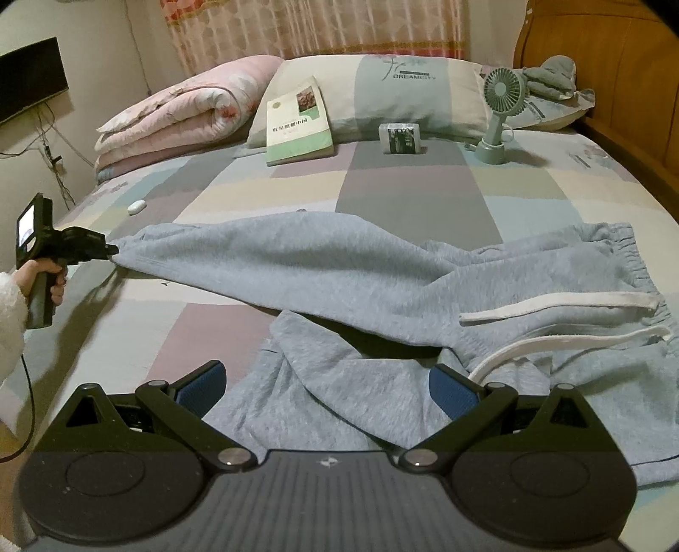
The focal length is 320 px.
(1) which one is more distant the spot at pixel (468, 110) or the spot at pixel (181, 318)
Solution: spot at pixel (468, 110)
(2) How much is the distance from the spot at pixel (421, 169) to the spot at pixel (468, 110) in metres? Round it.
Solution: 0.25
(3) Pick the farther one: the spot at pixel (421, 169) or the spot at pixel (252, 29).
Solution: spot at pixel (252, 29)
(4) is the spot at pixel (285, 178) nearer to camera compared to the spot at pixel (392, 396)
Solution: No.
(5) How far from the camera would you say the spot at pixel (185, 430) is in metres? Round it.
Solution: 0.06
(6) I'm wondering how far the spot at pixel (181, 318) is from the spot at pixel (252, 29). [metres] Round it.
Solution: 2.49
